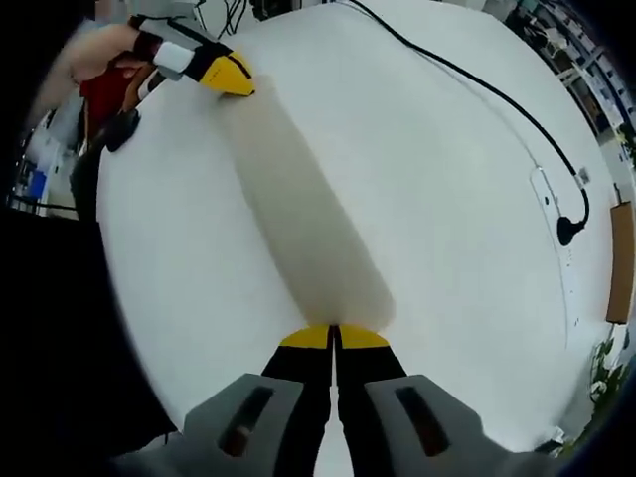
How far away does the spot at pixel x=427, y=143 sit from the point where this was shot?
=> The camera is 16.4 cm from the spot at pixel x=427, y=143.
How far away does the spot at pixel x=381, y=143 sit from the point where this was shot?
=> The camera is 16.6 cm from the spot at pixel x=381, y=143.
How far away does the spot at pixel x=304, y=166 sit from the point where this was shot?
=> The camera is 16.7 cm from the spot at pixel x=304, y=166.
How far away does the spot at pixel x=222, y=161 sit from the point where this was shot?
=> The camera is 17.3 cm from the spot at pixel x=222, y=161.
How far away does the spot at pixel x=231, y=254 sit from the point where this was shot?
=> The camera is 16.1 cm from the spot at pixel x=231, y=254.
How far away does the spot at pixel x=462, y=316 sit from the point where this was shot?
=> The camera is 14.4 cm from the spot at pixel x=462, y=316.
